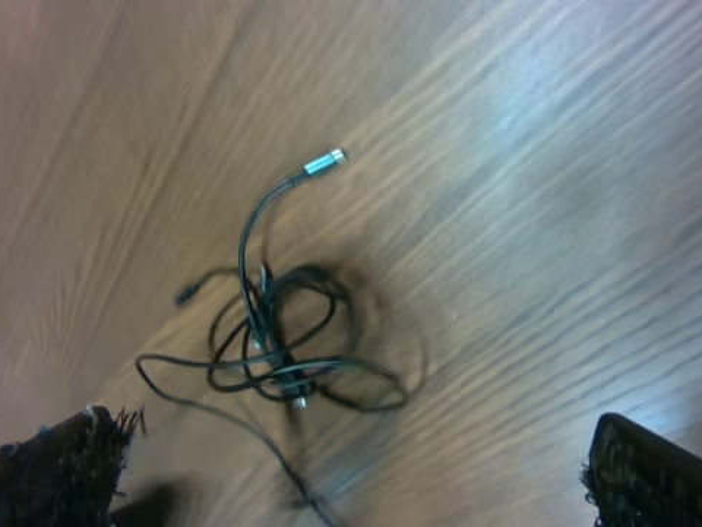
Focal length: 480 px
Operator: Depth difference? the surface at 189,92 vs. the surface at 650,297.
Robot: Close to 4.7 in.
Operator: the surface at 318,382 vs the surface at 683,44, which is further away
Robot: The surface at 318,382 is the farther one.
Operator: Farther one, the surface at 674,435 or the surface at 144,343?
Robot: It would be the surface at 144,343.
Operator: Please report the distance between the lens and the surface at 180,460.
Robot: The surface at 180,460 sits about 21.1 in away.
